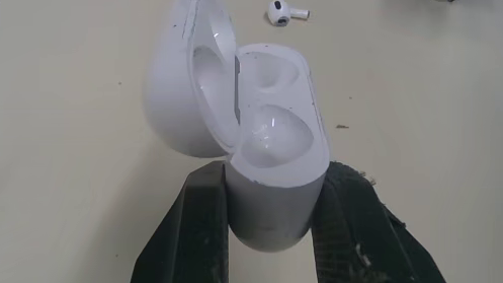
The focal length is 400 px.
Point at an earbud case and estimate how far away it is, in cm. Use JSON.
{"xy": [226, 83], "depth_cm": 9.0}
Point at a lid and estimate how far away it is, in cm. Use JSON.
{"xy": [189, 91], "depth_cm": 6.8}
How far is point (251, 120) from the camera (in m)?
0.086
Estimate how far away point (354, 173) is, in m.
0.081
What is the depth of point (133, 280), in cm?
6.3
